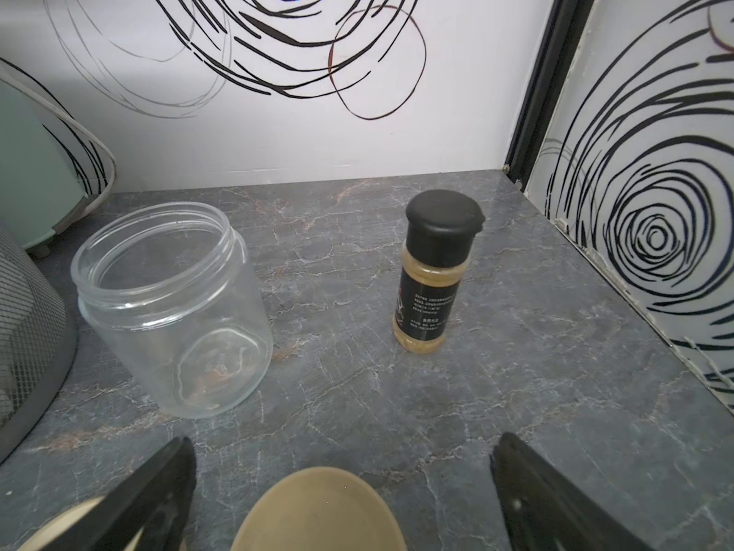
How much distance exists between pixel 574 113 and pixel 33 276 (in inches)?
21.83

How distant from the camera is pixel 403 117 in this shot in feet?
1.407

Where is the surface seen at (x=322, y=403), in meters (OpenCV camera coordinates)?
(-0.030, 0.079, 0.203)

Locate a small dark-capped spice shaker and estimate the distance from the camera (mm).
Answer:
(432,277), 182 mm

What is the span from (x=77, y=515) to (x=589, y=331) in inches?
13.25

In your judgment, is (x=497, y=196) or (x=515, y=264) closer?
(x=515, y=264)

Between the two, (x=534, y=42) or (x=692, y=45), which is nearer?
(x=692, y=45)

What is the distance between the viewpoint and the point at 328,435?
0.189 meters

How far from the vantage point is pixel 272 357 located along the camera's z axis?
22.8 centimetres

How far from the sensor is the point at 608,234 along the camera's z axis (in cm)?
35.2

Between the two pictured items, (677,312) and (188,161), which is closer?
(677,312)

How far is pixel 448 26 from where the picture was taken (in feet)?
1.222

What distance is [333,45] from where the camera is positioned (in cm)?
37.2

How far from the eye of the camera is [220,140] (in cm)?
41.9

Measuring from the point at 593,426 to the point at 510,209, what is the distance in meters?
0.238

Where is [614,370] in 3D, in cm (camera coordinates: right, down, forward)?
(17.0, 6.1, 22.7)

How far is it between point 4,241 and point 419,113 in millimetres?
435

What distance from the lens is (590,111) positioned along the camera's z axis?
1.198ft
